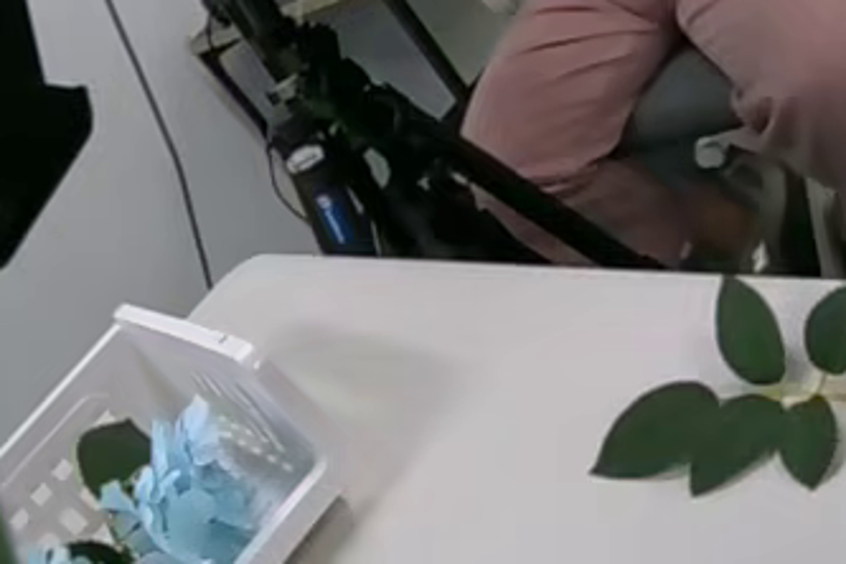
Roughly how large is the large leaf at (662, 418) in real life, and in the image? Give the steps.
Physical size ≈ 5.4 cm
Edges: (633, 478), (681, 383)
Apparent size = √((681 - 633)² + (478 - 383)²) = 106 px
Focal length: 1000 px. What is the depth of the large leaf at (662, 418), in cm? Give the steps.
Distance from the camera = focal length × physical size / apparent size = 1000 × 5.4 / 106 = 50.9 cm
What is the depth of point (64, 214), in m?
2.343
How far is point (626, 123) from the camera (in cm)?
136.0
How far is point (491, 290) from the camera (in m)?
0.707
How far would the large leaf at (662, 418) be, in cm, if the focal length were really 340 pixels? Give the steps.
Distance from the camera = focal length × physical size / apparent size = 340 × 5.4 / 106 = 17.3 cm
